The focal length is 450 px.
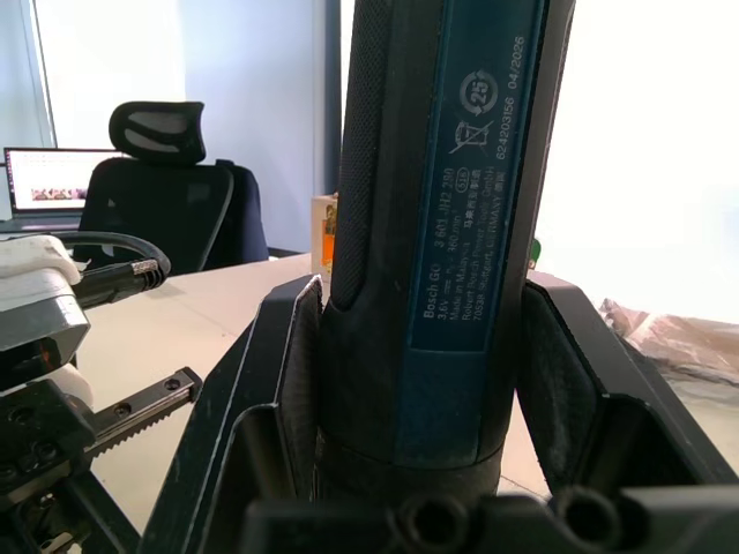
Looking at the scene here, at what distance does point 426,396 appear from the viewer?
0.252 ft

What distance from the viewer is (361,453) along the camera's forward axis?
0.268 feet

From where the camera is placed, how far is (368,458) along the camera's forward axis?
81 mm

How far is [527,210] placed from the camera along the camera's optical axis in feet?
0.231

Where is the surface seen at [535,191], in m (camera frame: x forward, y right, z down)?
(0.070, 0.026, -0.013)

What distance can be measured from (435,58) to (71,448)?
5.14 inches

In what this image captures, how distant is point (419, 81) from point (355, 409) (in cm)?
5.5

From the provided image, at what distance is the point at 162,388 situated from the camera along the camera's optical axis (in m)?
0.163

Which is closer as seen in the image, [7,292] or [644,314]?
[7,292]

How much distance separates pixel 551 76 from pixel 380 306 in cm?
4.4

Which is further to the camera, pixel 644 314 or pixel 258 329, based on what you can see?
pixel 644 314

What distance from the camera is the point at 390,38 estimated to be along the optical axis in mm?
66

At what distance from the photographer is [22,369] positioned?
0.368 feet

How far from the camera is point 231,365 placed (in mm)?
66

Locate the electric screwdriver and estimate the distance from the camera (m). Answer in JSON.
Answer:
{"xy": [462, 196], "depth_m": 0.068}

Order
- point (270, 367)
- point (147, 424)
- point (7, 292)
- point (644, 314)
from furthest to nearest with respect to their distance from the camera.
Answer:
point (644, 314)
point (147, 424)
point (7, 292)
point (270, 367)

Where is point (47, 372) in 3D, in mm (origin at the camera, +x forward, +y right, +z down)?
(119, -86, 26)

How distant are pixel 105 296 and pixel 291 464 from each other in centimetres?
9.5
